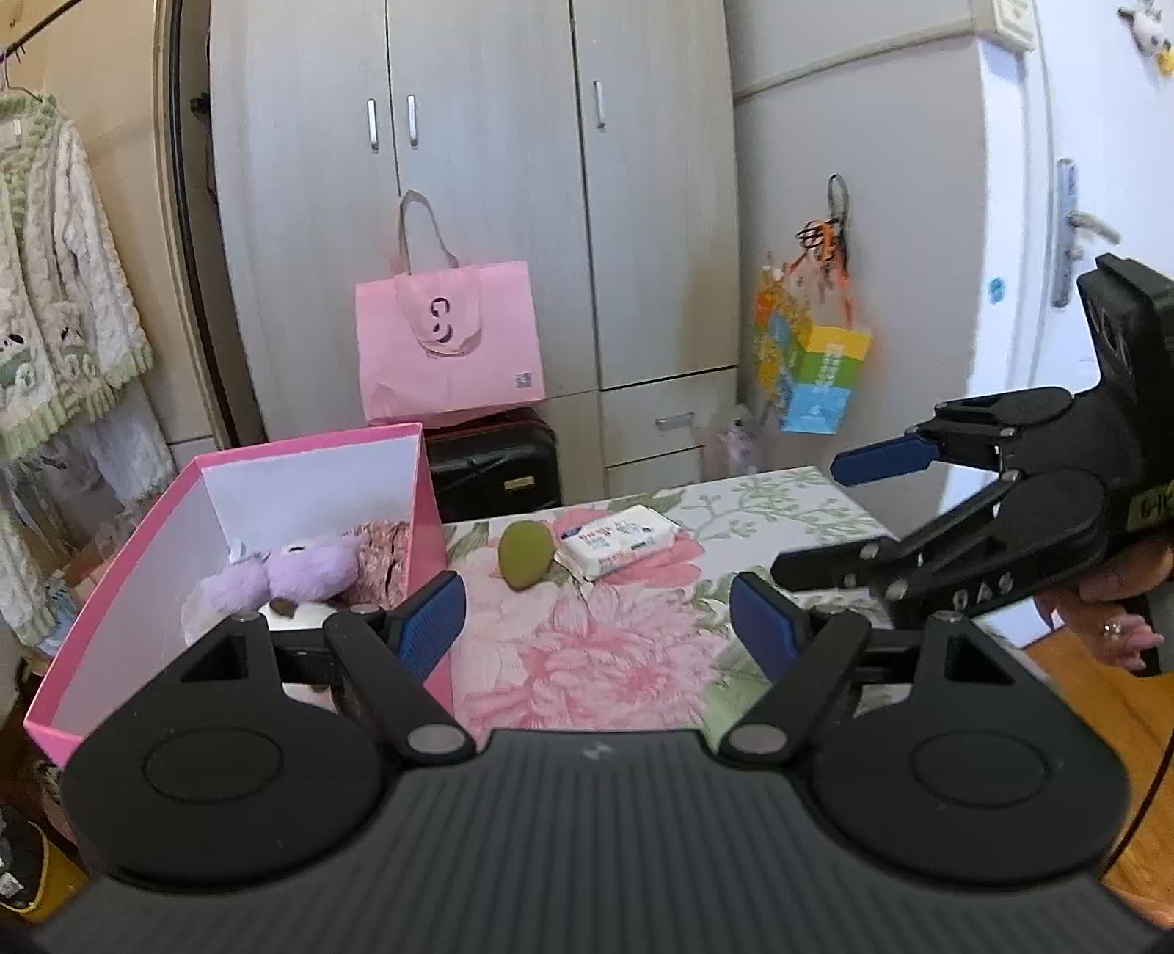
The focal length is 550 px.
In a mirror-image copy of the picture, is the green pear-shaped soft toy seen at <524, 555> farther right than the purple plush seen at <293, 575>?
No
Which way should the purple plush seen at <293, 575> slide to reach the nearer side edge of the photo, left or right?
Left
